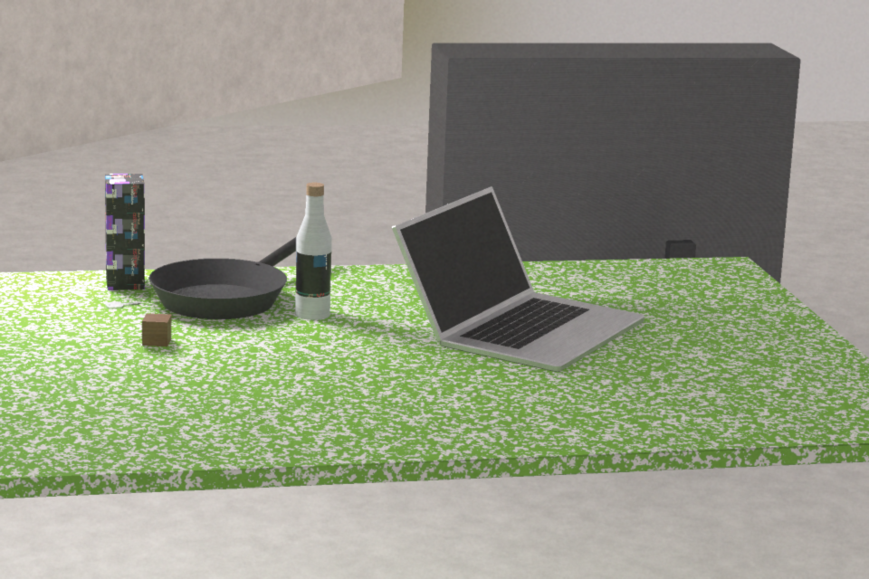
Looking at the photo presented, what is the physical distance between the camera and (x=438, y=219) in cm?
352.2

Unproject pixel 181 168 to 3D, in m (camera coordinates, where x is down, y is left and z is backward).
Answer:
(-0.438, 0.917, -7.496)

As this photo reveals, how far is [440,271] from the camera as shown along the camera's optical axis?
3.48 m

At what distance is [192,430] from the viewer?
9.918 ft

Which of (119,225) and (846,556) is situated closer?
(119,225)

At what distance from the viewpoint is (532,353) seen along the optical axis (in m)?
3.37

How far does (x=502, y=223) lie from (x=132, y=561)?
118.9cm

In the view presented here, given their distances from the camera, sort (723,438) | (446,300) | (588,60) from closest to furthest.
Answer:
(723,438) → (446,300) → (588,60)

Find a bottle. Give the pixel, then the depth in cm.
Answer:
[313,259], 350.4 cm

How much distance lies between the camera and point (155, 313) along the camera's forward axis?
353.7 centimetres

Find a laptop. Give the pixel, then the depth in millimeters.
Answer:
(496, 290), 3600 millimeters

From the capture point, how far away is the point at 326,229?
3.51 metres

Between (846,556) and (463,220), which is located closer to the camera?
(463,220)

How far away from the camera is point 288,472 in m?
2.90

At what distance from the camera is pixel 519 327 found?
11.465ft

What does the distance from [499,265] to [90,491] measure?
1.03 meters

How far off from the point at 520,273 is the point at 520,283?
0.02 metres

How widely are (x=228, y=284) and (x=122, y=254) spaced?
19.7 cm

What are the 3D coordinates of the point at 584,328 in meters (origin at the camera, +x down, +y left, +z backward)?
(0.067, -0.254, -3.506)
